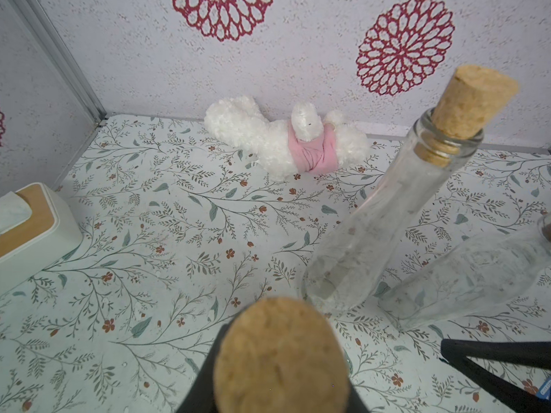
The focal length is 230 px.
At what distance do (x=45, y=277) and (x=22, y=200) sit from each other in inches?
5.03

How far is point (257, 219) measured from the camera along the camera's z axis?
44.6 centimetres

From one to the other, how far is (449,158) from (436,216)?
1.348 ft

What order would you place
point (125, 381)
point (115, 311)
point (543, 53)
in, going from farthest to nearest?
point (543, 53), point (115, 311), point (125, 381)

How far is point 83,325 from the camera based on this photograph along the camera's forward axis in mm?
349

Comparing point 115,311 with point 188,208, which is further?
point 188,208

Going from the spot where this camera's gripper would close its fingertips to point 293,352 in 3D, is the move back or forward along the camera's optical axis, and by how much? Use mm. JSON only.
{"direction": "back", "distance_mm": 38}

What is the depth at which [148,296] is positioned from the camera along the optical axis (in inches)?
14.65

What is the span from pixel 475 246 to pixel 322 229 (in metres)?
0.241

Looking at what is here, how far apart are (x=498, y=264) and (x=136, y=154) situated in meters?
0.625

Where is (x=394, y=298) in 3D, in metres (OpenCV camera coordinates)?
(0.172, 0.125, 0.339)

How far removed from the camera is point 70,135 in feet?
1.857

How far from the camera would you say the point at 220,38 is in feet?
1.560

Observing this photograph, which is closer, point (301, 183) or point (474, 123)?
point (474, 123)

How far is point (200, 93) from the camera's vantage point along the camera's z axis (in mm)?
578

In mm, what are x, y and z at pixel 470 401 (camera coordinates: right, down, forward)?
(261, 244, 314)

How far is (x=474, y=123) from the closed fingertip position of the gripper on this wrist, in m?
0.123

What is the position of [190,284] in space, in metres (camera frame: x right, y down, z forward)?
(-0.141, 0.121, 0.383)

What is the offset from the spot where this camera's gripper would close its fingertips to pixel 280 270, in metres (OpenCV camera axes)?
(0.009, 0.054, 0.302)

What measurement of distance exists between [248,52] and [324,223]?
14.85 inches

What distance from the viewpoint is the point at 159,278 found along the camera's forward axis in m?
0.387

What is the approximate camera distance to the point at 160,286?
0.381 m

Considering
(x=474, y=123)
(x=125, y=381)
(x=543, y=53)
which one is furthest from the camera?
(x=543, y=53)

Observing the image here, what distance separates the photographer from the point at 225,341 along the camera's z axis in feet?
0.200

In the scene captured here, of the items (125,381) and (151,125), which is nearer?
(125,381)

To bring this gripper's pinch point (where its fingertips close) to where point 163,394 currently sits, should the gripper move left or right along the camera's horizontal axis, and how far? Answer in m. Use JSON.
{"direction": "left", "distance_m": 0.149}

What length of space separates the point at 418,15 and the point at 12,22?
2.535 feet
